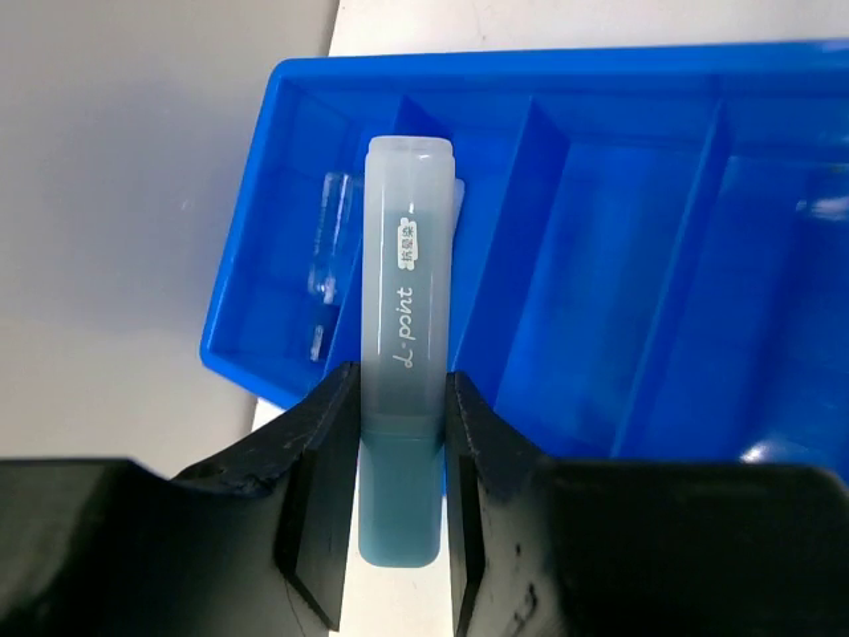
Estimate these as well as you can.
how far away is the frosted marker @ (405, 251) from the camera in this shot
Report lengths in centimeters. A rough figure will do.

13

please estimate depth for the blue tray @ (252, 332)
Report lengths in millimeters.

345

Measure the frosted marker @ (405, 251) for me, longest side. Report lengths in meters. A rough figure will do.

0.11

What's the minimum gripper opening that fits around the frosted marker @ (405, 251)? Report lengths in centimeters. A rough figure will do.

2

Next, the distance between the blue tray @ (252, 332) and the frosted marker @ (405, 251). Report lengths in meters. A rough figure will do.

0.24

